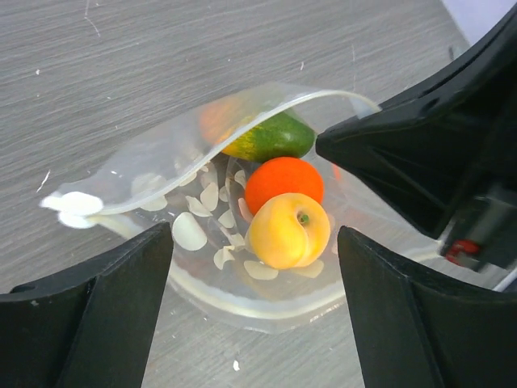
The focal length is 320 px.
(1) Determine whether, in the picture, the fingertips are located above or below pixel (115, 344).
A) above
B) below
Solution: A) above
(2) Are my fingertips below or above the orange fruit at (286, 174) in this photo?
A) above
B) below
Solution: B) below
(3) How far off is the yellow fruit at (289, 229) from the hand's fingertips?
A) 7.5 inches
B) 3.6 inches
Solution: B) 3.6 inches
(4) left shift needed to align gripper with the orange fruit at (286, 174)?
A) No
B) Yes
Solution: A) No
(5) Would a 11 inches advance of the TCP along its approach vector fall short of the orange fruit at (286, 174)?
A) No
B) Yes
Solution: A) No
